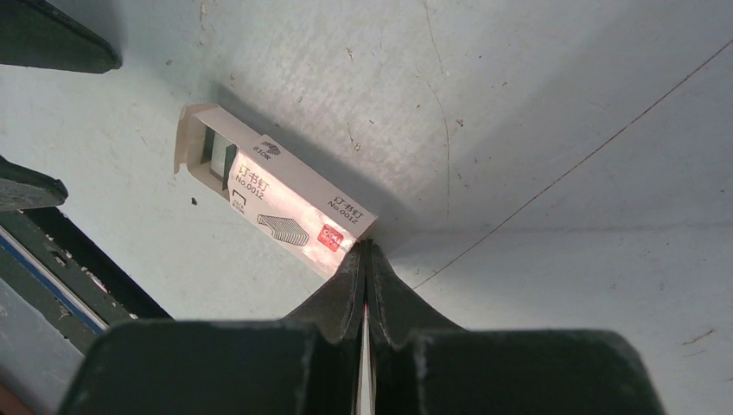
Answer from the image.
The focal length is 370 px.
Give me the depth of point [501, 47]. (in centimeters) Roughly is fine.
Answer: about 10 centimeters
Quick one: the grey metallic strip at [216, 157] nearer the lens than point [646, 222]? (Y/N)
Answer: N
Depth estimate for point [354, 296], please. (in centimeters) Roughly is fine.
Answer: about 9 centimeters
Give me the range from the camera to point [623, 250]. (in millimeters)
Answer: about 113 millimeters
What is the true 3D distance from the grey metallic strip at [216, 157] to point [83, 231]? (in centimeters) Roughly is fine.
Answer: about 15 centimeters
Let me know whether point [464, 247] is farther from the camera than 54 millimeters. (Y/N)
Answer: Y
